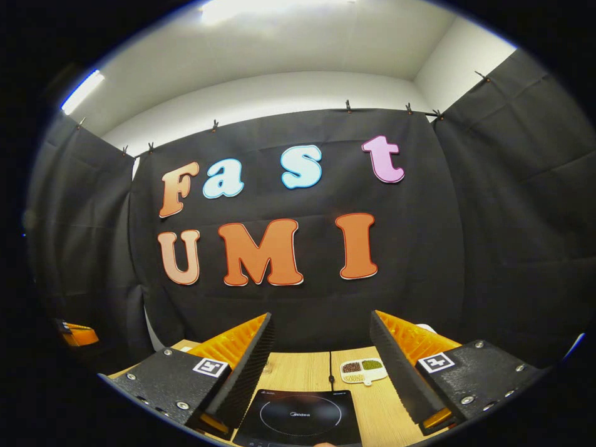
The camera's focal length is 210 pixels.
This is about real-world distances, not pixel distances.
- distance point (193, 137) to point (245, 247): 0.821 m
- distance point (328, 123) to point (258, 253): 0.800 m
- distance point (427, 205) to point (321, 162): 0.537 m
